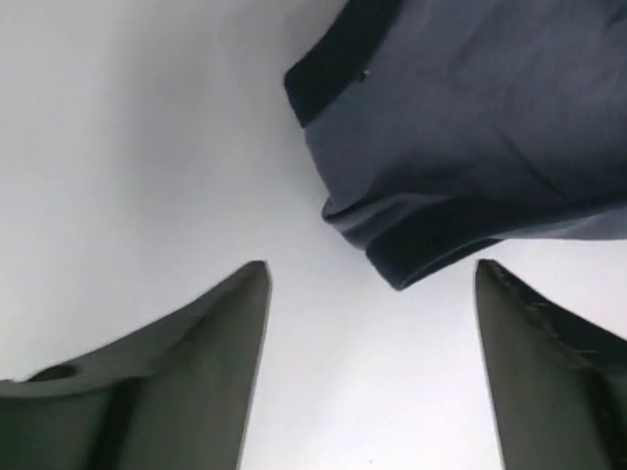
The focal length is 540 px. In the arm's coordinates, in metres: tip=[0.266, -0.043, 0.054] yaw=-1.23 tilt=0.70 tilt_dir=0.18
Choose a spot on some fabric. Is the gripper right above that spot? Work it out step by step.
Fabric: at (558, 56)
Going straight down, the gripper lands at: (351, 228)
Offset right in the picture: about 0.073 m
Offset up in the picture: about 0.060 m
Picture right, in the arm's axes = (cos(yaw), sin(yaw)) = (cos(-1.23), sin(-1.23)) = (0.334, -0.942)
Picture up, in the arm's axes = (-sin(yaw), cos(yaw)) = (0.942, 0.334)
Move = offset right * picture right + offset up * picture up = 0.073 * (0.334, -0.942) + 0.060 * (0.942, 0.334) = (0.081, -0.049) m
Target = tip + move = (0.266, -0.043) + (0.081, -0.049) = (0.347, -0.092) m
Length of the move = sqrt(0.081^2 + (-0.049)^2) = 0.095 m
Lined up (within 0.02 m)? 0.095 >= 0.02, so no
